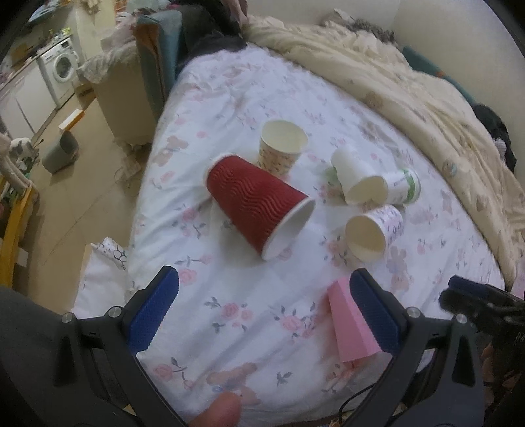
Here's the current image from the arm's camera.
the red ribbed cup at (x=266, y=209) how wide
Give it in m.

Just about 0.069 meters.

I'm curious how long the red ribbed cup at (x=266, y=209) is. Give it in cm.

Roughly 13.7 centimeters.

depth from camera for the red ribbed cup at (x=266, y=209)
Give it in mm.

The camera is 195 millimeters from the red ribbed cup at (x=266, y=209).

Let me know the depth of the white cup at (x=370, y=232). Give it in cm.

Around 23.1 centimeters.

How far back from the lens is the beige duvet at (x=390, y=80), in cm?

Close to 49.4 centimeters.

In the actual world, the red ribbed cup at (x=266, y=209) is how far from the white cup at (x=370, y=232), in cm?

It's about 14.1 centimeters.

